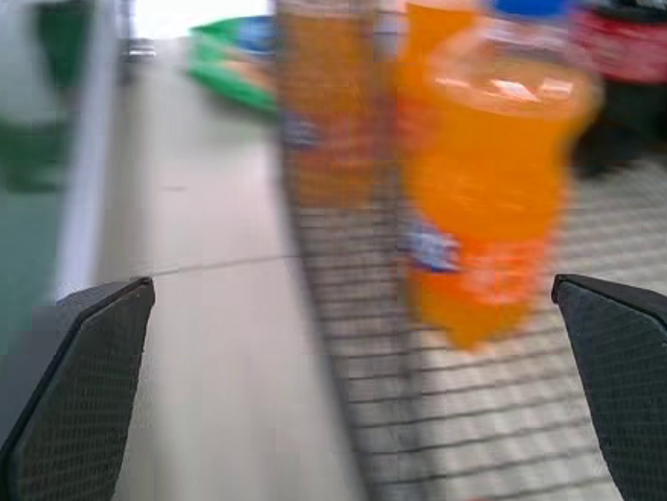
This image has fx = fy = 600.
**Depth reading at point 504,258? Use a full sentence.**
In camera coordinates, point 504,258 has a depth of 24.0 centimetres.

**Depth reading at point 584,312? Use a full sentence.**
In camera coordinates, point 584,312 has a depth of 9.8 centimetres.

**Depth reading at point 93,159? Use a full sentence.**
In camera coordinates, point 93,159 has a depth of 28.0 centimetres.

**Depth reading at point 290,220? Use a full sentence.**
In camera coordinates, point 290,220 has a depth of 34.9 centimetres.

